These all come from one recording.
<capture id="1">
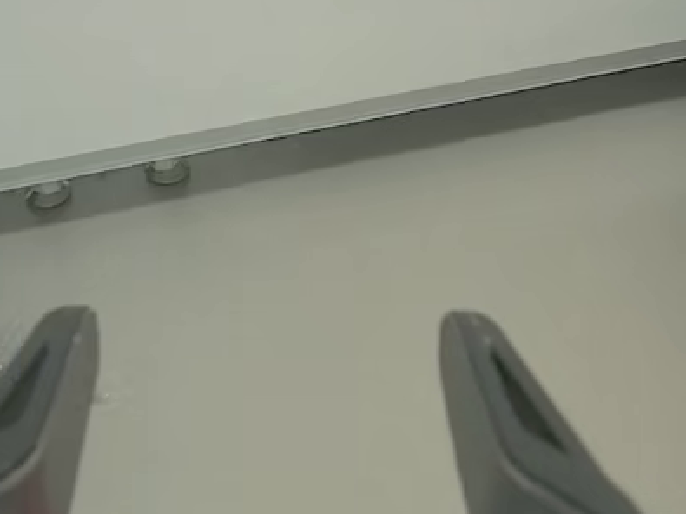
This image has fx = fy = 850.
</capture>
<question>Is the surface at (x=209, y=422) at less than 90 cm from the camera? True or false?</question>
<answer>True</answer>
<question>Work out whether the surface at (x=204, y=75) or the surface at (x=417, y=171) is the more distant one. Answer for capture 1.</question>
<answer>surface at (x=417, y=171)</answer>
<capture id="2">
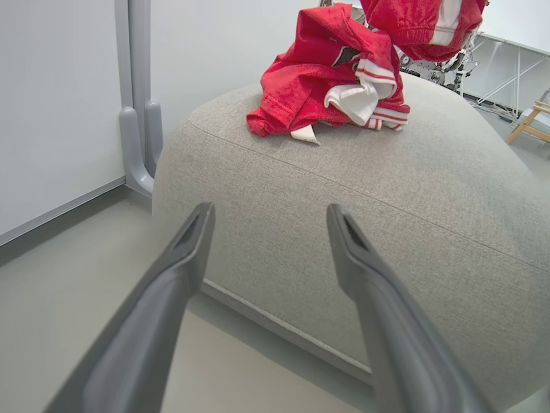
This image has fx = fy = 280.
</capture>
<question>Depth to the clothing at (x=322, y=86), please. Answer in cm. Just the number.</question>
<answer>32.0</answer>
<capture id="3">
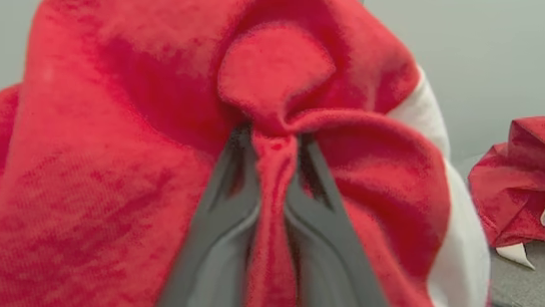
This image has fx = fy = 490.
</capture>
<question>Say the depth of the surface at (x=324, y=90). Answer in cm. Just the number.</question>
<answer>9.8</answer>
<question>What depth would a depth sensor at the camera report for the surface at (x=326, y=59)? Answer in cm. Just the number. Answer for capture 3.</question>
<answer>9.8</answer>
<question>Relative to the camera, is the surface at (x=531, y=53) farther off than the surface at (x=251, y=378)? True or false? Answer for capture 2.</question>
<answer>True</answer>
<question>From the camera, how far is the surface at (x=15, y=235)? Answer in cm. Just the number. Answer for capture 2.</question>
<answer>44.8</answer>
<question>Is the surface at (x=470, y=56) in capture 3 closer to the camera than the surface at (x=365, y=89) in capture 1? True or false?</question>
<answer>False</answer>
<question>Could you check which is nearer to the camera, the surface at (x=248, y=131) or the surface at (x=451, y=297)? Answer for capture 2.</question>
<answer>surface at (x=451, y=297)</answer>
